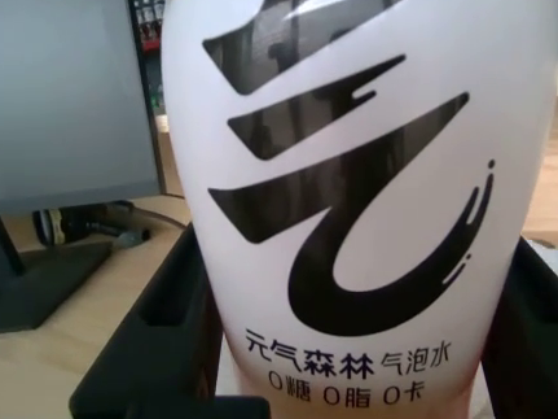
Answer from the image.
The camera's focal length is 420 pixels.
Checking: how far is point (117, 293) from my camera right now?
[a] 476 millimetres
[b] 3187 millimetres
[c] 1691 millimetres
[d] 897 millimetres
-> [a]
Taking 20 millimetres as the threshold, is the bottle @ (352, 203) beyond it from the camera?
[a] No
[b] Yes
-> [b]
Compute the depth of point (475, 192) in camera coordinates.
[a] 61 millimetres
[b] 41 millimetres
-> [a]
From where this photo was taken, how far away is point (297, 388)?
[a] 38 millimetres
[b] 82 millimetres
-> [b]
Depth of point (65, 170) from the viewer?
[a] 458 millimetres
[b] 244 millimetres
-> [a]
